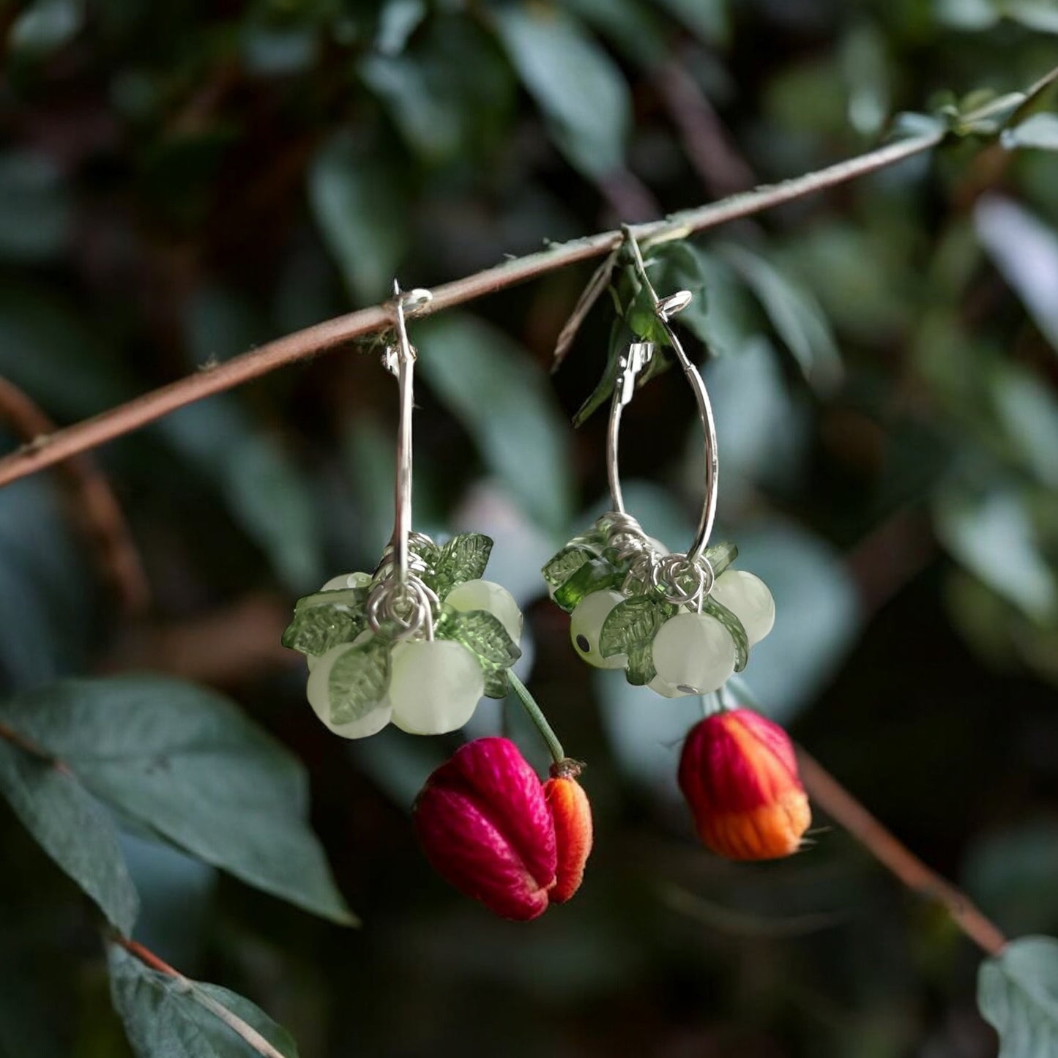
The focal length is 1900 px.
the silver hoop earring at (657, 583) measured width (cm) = 2
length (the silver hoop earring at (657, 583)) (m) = 0.04
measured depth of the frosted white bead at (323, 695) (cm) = 16
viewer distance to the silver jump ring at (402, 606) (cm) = 16
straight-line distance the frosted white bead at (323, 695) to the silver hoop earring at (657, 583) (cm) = 3
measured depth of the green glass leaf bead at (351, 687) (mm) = 159
